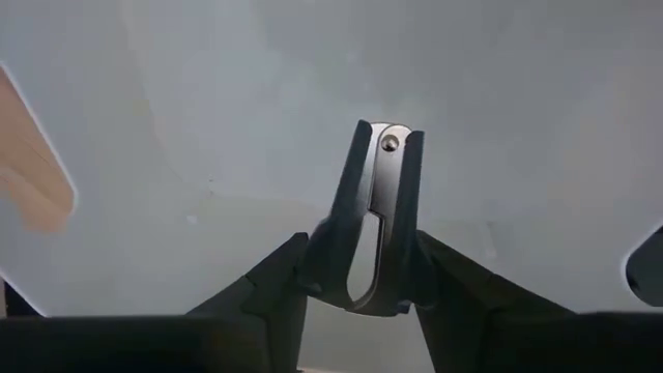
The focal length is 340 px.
The real-world distance between the spot at 431,313 and the spot at 513,49 is approximately 0.10 m.
The real-world distance between the spot at 586,118 and the spot at 362,187 is approximately 0.10 m.
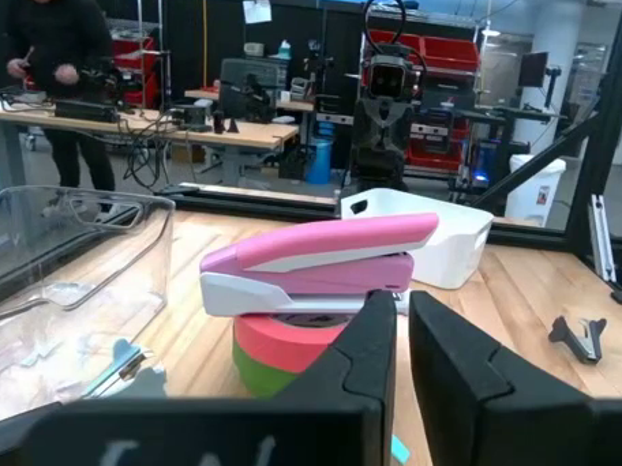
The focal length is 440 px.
The real-world distance between the spot at 484,315 and the table near 524,312 is approximately 0.06 m.
The real-world distance between the spot at 536,263 and the spot at 531,74 is approximately 3.99 m.
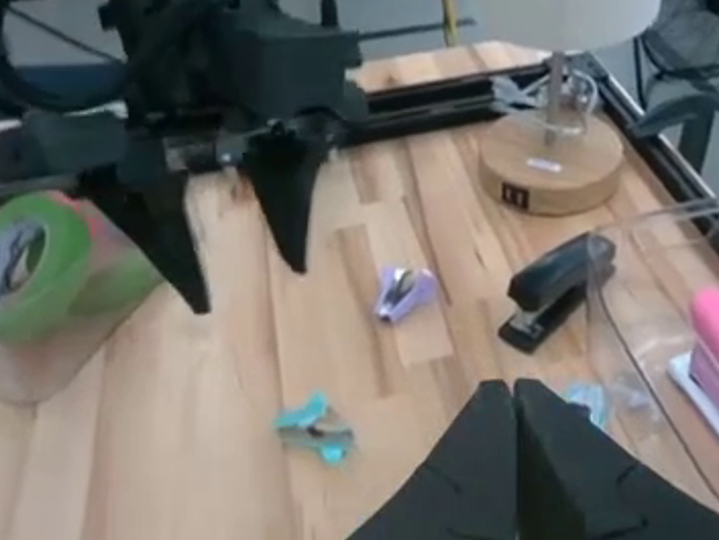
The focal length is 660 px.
The real-world distance between the spot at 188,56 and the black stapler near 555,282 is approximately 0.30 m.
The real-world distance between the spot at 239,375 and the spot at 330,104 is approximately 0.29 m.
